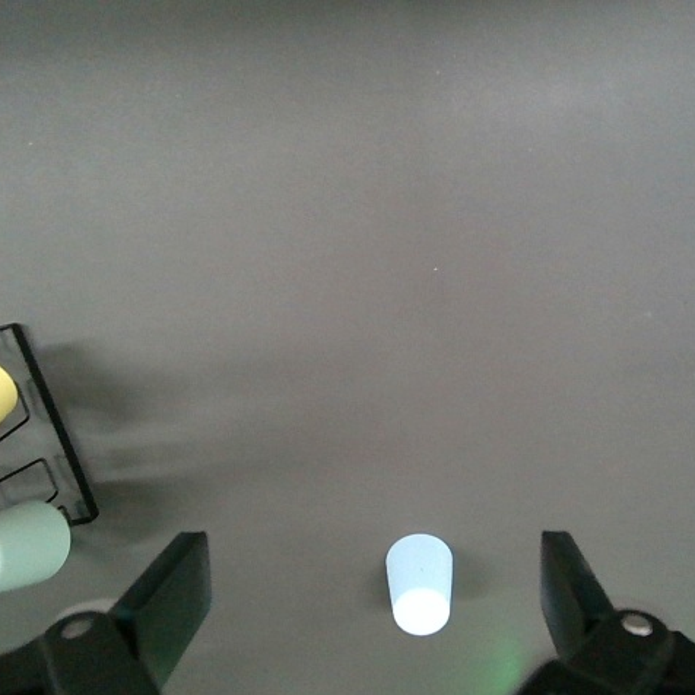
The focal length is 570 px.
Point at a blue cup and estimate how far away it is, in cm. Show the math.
Location: (418, 586)
Endpoints: (419, 533), (419, 635)
Apparent size = 635 - 533 = 102 px
Real size ≈ 10.7 cm
Depth = focal length · real size / apparent size = 570 · 10.7 / 102 = 59.8 cm
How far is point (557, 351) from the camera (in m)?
0.572
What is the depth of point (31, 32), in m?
0.479
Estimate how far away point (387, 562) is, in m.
0.620
